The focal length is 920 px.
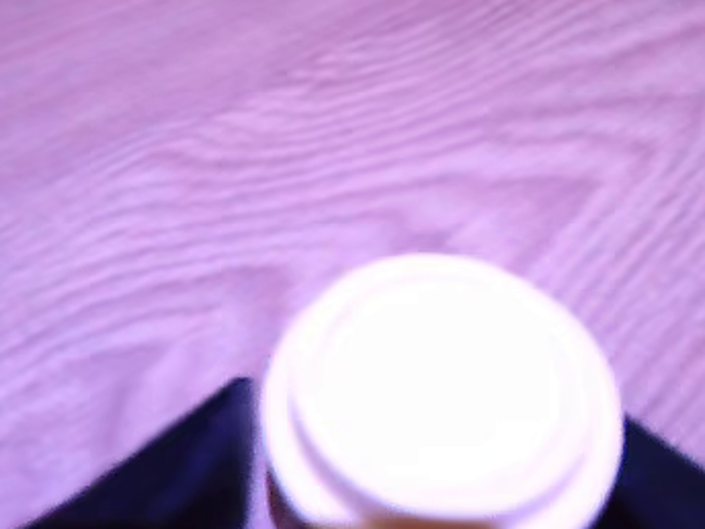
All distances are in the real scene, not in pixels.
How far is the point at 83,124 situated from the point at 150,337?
0.056 m

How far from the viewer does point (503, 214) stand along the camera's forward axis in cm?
16.5

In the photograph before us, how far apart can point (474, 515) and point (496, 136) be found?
0.351 feet

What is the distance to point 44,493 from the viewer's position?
0.438 feet

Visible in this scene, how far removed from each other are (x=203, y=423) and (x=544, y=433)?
44 millimetres

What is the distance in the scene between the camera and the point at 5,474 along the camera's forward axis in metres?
0.136

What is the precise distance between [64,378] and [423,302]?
2.83 inches

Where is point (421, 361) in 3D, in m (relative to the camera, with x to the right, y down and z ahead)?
(0.007, 0.010, 0.093)

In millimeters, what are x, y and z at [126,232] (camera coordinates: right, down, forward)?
(-40, -6, 165)

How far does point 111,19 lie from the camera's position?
8.11 inches

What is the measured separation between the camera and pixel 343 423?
0.089m

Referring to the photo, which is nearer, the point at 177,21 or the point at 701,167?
the point at 701,167

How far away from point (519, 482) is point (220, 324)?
0.076 metres

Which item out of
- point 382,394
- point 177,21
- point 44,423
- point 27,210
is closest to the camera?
point 382,394

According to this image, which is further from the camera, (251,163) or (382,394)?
(251,163)

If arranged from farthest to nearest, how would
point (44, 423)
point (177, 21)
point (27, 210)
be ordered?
point (177, 21) → point (27, 210) → point (44, 423)

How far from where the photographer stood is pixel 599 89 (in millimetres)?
187

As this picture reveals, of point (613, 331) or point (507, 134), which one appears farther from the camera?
point (507, 134)

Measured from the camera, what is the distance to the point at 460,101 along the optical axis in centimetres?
18.5

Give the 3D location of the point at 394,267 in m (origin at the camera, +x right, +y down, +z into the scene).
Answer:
(0.005, 0.000, 0.102)

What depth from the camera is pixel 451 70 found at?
7.55 inches

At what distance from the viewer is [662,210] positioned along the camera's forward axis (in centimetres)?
16.5

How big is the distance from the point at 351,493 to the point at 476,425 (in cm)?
1.3
